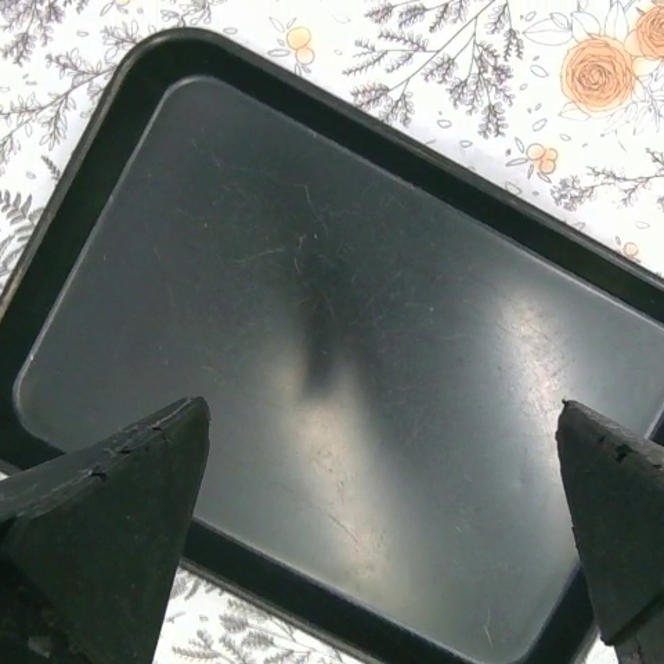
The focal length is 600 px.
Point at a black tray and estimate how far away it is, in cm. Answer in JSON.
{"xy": [280, 269], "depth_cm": 31.3}
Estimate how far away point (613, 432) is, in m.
0.116
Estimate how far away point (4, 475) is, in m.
0.296
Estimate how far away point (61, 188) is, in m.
0.285
